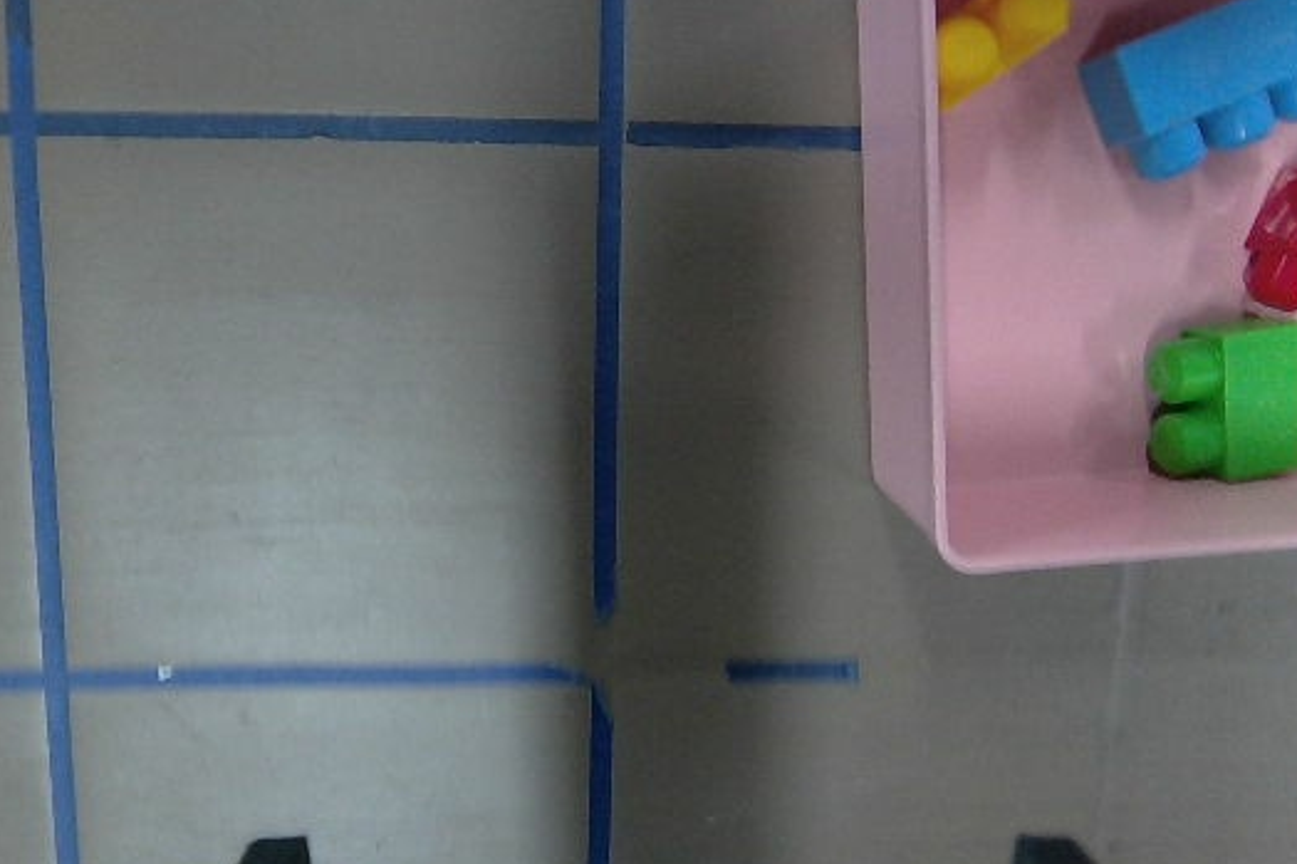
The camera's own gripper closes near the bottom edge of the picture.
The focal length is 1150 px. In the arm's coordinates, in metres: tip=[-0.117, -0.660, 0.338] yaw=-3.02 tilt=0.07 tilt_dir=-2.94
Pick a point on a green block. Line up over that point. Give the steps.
Green block: at (1231, 384)
Going straight down, the gripper lands at: (563, 493)
Error right in the picture ≈ 0.276 m
Error up in the picture ≈ 0.042 m
Picture right, in the arm's axes = (cos(yaw), sin(yaw)) = (cos(-3.02), sin(-3.02)) = (-0.993, -0.121)
Picture up, in the arm's axes = (-sin(yaw), cos(yaw)) = (0.121, -0.993)
Move = error right * picture right + error up * picture up = 0.276 * (-0.993, -0.121) + 0.042 * (0.121, -0.993) = (-0.269, -0.075) m
Goal = tip + move = (-0.117, -0.660) + (-0.269, -0.075) = (-0.386, -0.735) m
Distance to move = sqrt((-0.269)^2 + (-0.075)^2) = 0.279 m
Lined up already (within 0.02 m)? 0.279 >= 0.02, so no
